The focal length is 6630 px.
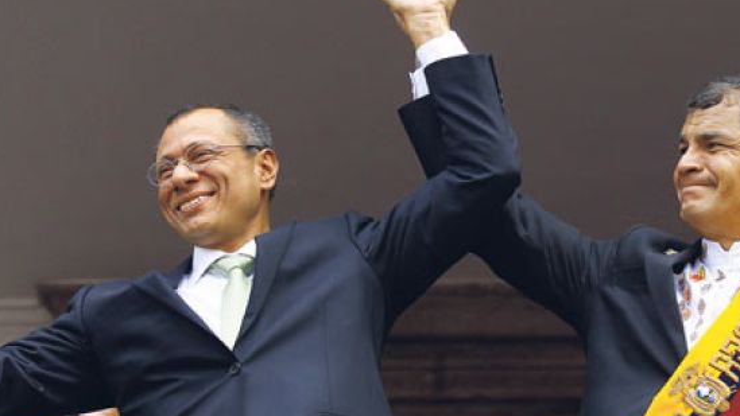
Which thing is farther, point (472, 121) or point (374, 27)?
point (374, 27)

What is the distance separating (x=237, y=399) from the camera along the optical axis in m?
13.8

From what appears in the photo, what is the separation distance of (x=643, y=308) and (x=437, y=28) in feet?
2.53

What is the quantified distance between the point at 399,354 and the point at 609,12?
8.82ft

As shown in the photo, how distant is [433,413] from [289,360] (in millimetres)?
8783

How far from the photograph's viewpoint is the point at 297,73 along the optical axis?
21088 millimetres

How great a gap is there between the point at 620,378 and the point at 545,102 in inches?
295

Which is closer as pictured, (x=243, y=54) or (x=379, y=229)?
(x=379, y=229)

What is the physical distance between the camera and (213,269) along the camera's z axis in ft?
47.5

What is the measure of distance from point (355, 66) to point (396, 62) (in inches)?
6.4

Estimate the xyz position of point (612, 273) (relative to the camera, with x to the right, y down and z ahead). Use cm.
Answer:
(52, 14, 1427)

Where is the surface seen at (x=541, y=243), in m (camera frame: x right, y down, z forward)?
(0.37, 0.08, 14.41)

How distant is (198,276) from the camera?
14.5m

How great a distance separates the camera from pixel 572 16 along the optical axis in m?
20.4

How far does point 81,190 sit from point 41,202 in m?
0.16

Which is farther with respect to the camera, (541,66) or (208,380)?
(541,66)

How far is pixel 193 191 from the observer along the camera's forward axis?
1456 centimetres

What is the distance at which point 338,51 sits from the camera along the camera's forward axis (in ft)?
68.4

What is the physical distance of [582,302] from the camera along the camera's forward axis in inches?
564

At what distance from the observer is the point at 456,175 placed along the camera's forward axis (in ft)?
46.0

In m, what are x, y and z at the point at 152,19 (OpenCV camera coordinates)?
(-0.67, -0.59, 20.58)
